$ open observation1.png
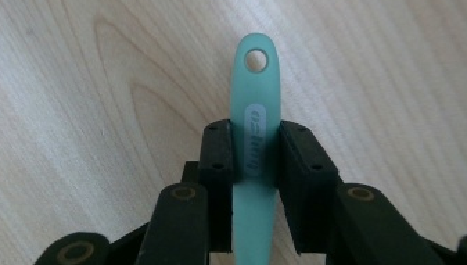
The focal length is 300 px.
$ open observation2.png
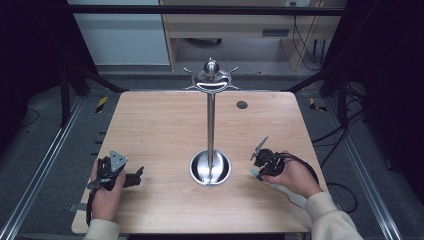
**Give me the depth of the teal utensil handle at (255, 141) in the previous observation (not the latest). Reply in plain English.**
I'd estimate 9.6 centimetres.

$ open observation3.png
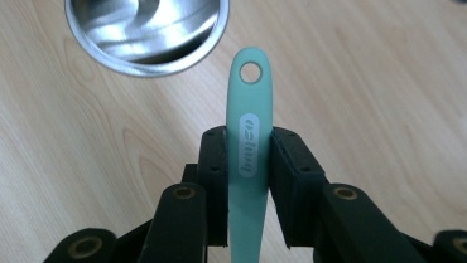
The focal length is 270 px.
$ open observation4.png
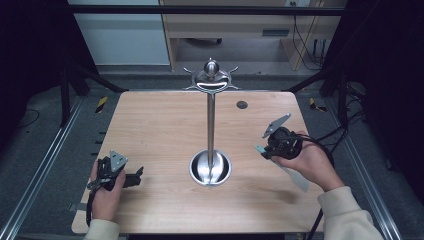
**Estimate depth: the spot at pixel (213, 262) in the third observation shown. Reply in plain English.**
That's 22.3 centimetres.

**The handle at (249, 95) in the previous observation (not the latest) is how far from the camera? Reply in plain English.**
Approximately 9.5 centimetres.

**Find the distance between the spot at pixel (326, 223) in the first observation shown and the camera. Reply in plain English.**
The depth is 7.9 centimetres.

